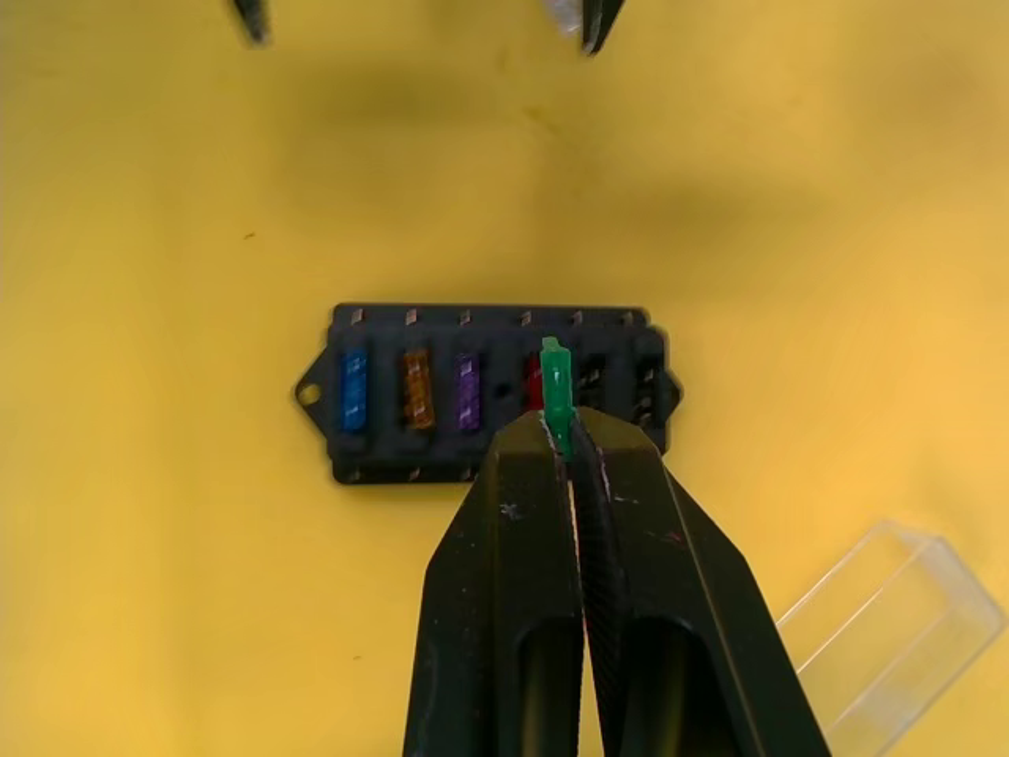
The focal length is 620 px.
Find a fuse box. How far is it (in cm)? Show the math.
Position in the image: (484, 396)
Opposite edges: (294, 394), (681, 394)
Size in the image = 681 - 294 = 387 px
Actual size: about 10.8 cm
Depth = focal length * actual size / size in the image = 620 * 10.8 / 387 = 17.3 cm
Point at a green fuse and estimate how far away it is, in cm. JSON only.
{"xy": [555, 384], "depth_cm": 9.3}
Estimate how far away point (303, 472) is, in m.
0.17
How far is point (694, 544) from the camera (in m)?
0.07
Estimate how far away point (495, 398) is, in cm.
16.6
